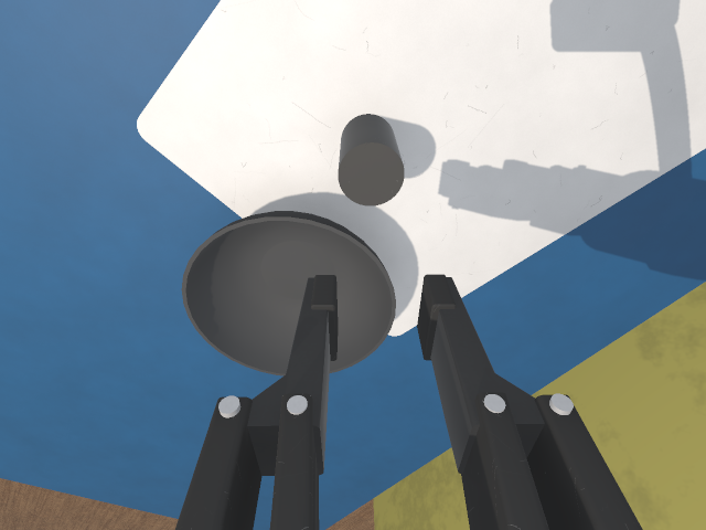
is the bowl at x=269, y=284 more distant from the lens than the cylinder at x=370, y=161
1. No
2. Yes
2
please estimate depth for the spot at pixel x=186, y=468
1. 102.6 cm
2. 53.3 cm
2
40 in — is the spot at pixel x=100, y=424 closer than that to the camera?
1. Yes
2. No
1
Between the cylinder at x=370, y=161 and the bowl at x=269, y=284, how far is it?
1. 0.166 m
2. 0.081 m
1
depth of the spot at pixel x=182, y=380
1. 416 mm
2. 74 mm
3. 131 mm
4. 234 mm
1
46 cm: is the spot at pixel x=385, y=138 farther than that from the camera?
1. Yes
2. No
2
